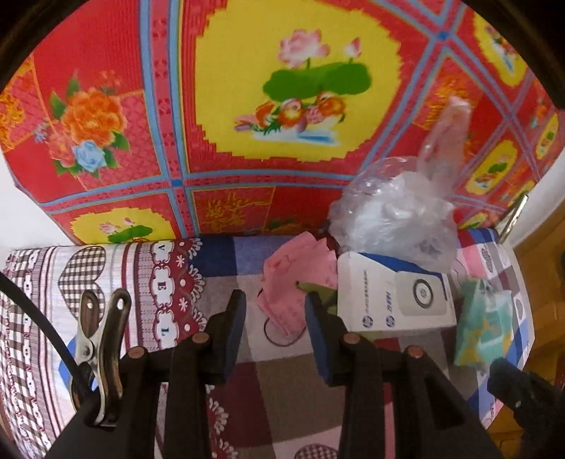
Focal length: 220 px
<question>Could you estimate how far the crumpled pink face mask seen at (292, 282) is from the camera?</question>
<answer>~17.1 cm.</answer>
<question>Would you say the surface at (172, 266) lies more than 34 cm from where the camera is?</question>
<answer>No.</answer>
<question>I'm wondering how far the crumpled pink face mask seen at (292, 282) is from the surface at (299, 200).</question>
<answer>~7.0 cm.</answer>
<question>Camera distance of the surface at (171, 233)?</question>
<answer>~19.2 cm.</answer>
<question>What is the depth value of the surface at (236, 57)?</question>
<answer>~7.0 cm.</answer>
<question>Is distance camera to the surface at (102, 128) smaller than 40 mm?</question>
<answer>No.</answer>
